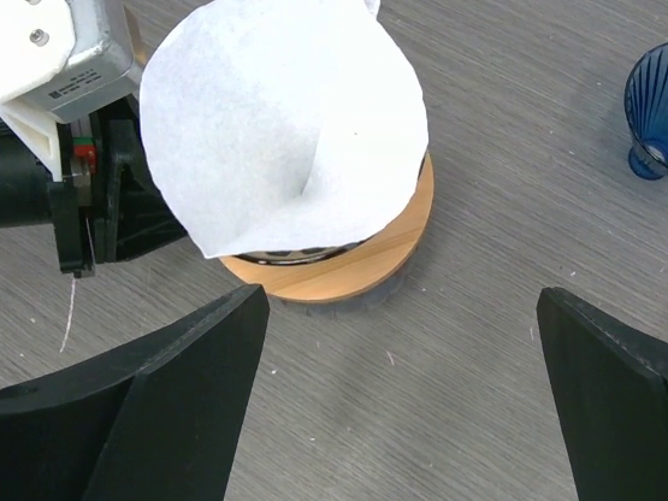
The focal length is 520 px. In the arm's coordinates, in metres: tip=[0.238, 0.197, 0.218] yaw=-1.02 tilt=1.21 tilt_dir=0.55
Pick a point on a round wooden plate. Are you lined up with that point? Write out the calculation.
Round wooden plate: at (324, 282)
Spot straight below the gripper: (405, 364)
Gap right in the picture ≈ -0.037 m
Gap up in the picture ≈ 0.029 m
Picture right, in the arm's axes = (cos(yaw), sin(yaw)) = (cos(-1.02), sin(-1.02)) = (0.523, -0.852)
Picture up, in the arm's axes = (-sin(yaw), cos(yaw)) = (0.852, 0.523)
Move = gap right · picture right + gap up · picture up = -0.037 · (0.523, -0.852) + 0.029 · (0.852, 0.523) = (0.005, 0.047) m
Goal = tip + move = (0.238, 0.197) + (0.005, 0.047) = (0.243, 0.244) m
Distance to move = √(0.005² + 0.047²) = 0.047 m
Lined up (within 0.02 m)? 0.047 ≥ 0.02, so no
